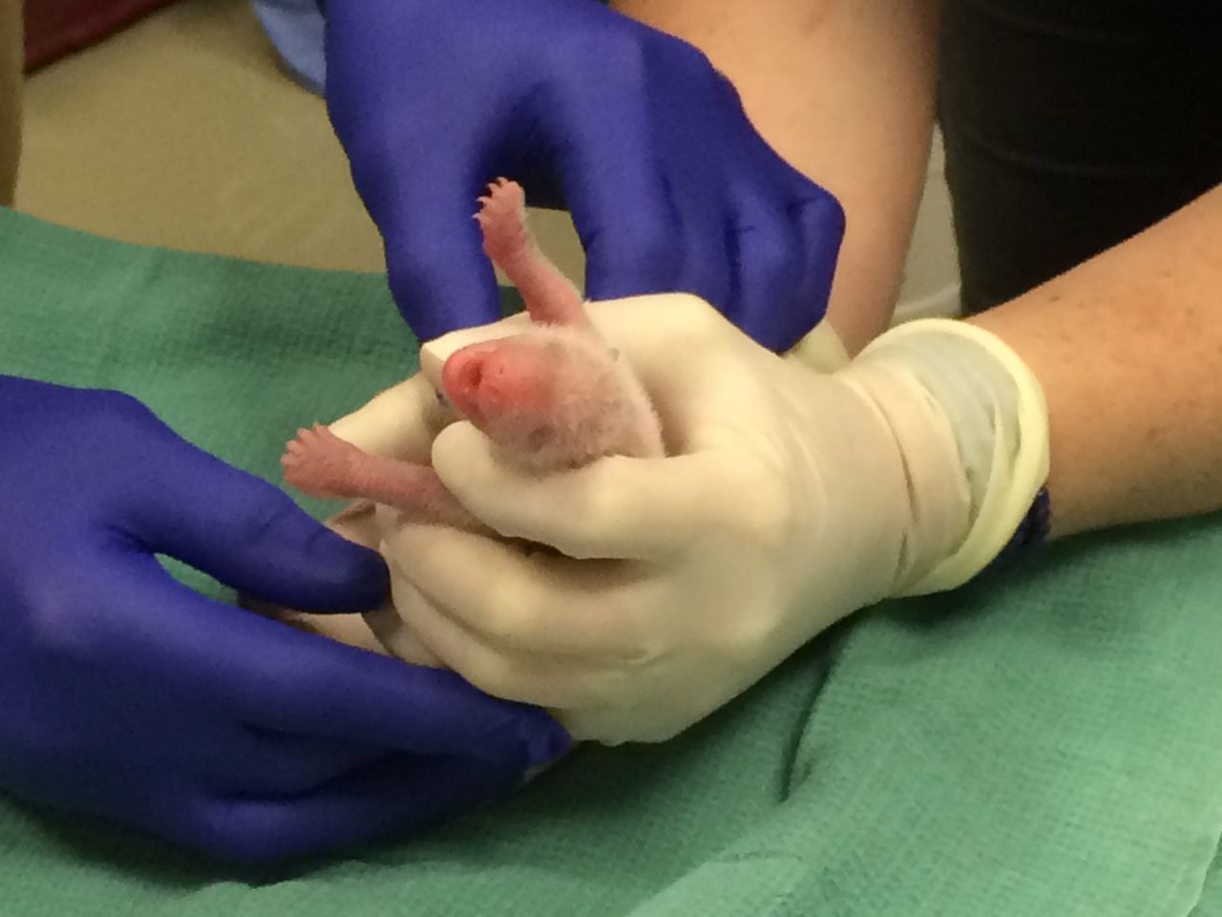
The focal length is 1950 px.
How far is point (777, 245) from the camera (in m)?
0.520
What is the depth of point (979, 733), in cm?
46.5
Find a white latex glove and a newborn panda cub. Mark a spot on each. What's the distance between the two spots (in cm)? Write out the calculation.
White latex glove: at (719, 515), depth ≈ 42.4 cm
Newborn panda cub: at (501, 398), depth ≈ 38.2 cm
Offset across the image ≈ 5.1 cm
Depth offset = 42.4 − 38.2 = 4.2 cm
Distance = √(offset across the image² + depth offset²) = √(5.1² + 4.2²) = 6.6 cm
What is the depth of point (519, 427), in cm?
39.2
